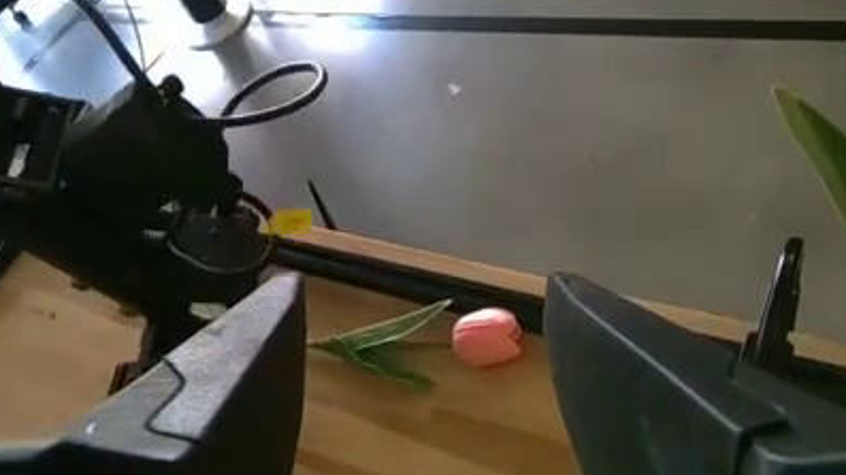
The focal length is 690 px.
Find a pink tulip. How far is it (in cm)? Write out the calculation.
Position in the image: (486, 331)
Edges: (452, 337), (518, 337)
Apparent size = 518 - 452 = 66 px
Actual size ≈ 4.4 cm
Depth = focal length * actual size / apparent size = 690 * 4.4 / 66 = 46.0 cm
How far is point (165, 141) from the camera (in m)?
0.39
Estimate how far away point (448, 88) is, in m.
2.01
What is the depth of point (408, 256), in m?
0.55
